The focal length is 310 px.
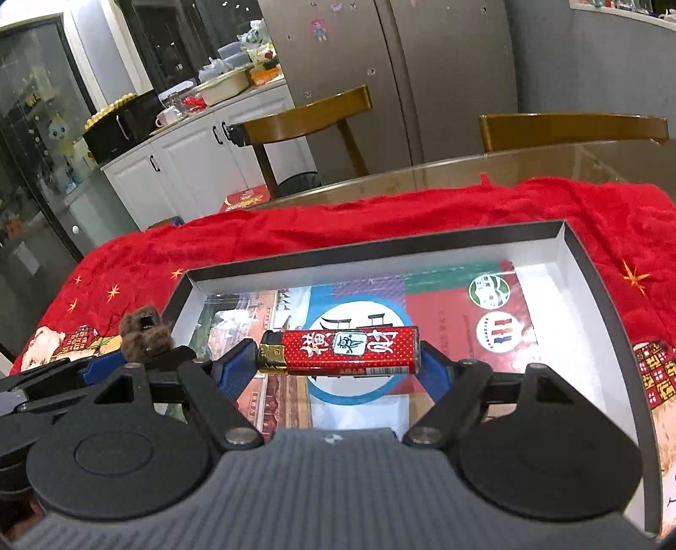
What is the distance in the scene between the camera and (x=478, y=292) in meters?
0.20

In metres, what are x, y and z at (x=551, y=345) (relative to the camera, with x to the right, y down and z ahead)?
(0.137, 0.048, 0.160)

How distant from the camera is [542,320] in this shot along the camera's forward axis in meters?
0.17

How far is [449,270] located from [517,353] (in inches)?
3.24

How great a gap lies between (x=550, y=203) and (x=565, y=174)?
0.383 feet

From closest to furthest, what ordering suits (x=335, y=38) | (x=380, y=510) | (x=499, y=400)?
(x=380, y=510), (x=499, y=400), (x=335, y=38)

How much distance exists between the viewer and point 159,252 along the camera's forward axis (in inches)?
15.03

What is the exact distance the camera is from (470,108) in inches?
42.72

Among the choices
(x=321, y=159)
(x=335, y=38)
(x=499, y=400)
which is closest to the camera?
(x=499, y=400)

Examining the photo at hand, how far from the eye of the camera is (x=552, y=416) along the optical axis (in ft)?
0.17

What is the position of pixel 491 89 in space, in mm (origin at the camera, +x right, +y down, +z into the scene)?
(641, -734, 1020)

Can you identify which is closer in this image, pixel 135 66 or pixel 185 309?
pixel 185 309

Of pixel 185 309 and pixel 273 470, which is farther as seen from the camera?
pixel 185 309

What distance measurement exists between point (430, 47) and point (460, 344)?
3.903ft

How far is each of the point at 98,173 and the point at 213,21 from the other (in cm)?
129.6

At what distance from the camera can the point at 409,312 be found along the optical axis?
21.3 cm

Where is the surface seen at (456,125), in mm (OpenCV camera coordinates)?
(508, -592, 1142)

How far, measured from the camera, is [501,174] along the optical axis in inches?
13.37

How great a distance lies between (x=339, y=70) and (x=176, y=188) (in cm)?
124.8

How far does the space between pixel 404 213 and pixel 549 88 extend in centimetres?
114.3

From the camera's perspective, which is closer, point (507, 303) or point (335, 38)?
point (507, 303)

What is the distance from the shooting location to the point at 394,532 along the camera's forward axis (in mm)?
32

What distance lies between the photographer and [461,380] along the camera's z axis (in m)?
0.08
